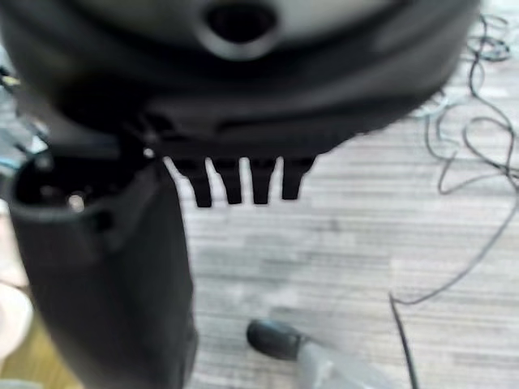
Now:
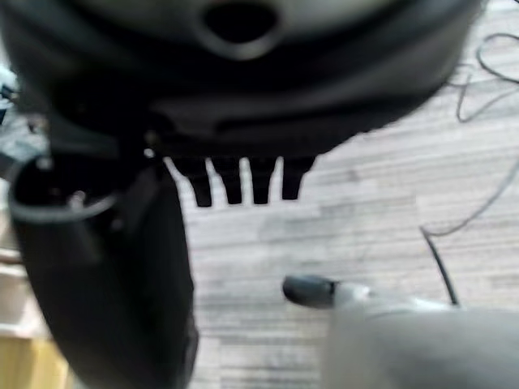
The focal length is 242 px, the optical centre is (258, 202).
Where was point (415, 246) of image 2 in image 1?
[385, 309]
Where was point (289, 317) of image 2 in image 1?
[248, 365]
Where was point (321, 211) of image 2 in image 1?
[299, 256]
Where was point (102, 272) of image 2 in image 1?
on the gripper
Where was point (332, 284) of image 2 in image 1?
[298, 335]
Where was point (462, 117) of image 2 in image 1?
[443, 189]
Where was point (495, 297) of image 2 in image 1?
[456, 375]
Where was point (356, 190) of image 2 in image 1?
[336, 240]
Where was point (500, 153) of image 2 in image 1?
[474, 230]
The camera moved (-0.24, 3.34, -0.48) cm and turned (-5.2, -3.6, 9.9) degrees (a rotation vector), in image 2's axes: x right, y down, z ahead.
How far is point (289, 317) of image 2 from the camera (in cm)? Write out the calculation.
In image 1: (248, 365)
Lens distortion: small
With the camera's turn undone = (248, 365) rotated by (5.2, 3.6, -9.9) degrees = (288, 333)
Parallax in y = 333 − 317 = 16 px
Pixels from centre = 333 − 202 = 131 px
Depth = (focal length × move down − pixels from centre × move ahead) / parallax = (242 × 3.34 − 131 × (-0.48)) / 16 = (808.28 − (-62.88)) / 16 = 871.16 / 16 = 54.4 cm
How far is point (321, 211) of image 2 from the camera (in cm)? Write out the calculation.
In image 1: (299, 256)
Lens distortion: small
With the camera's turn undone = (299, 256) rotated by (5.2, 3.6, -9.9) degrees = (321, 225)
Parallax in y = 225 − 211 = 14 px
Pixels from centre = 225 − 202 = 23 px
Depth = (focal length × move down − pixels from centre × move ahead) / parallax = (242 × 3.34 − 23 × (-0.48)) / 14 = (808.28 − (-11.04)) / 14 = 819.32 / 14 = 58.5 cm
